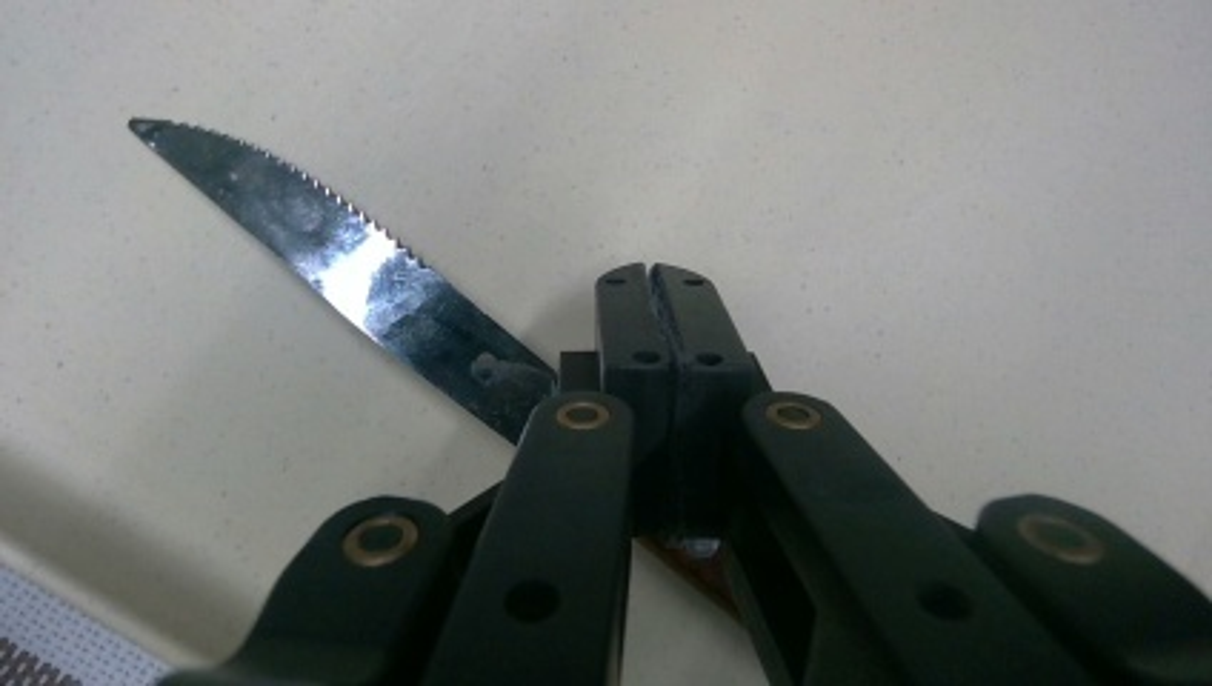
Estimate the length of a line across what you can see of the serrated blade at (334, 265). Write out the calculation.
Physical size ≈ 1.5 cm
Edge pixels: (314, 291), (369, 222)
Size in pixels = √((369 - 314)² + (291 - 222)²) = 88 px
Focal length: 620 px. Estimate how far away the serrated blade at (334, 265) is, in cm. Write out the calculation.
Depth = focal length · physical size / size in pixels = 620 · 1.5 / 88 = 10.6 cm
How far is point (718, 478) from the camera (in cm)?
7.7
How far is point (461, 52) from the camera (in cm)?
11.2
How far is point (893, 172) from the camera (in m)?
0.119
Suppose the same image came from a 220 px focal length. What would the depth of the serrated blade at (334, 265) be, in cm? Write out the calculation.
Depth = focal length · physical size / size in pixels = 220 · 1.5 / 88 = 3.8 cm
